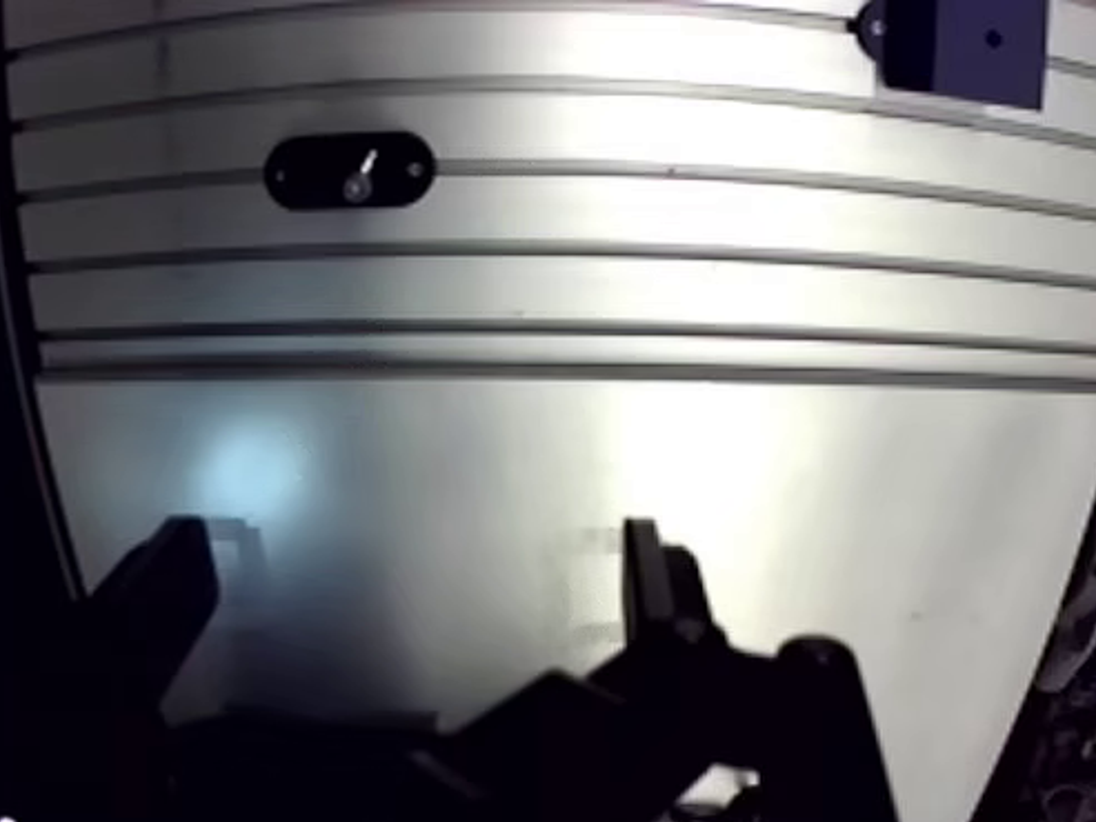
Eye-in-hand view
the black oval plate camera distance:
47.3 centimetres.
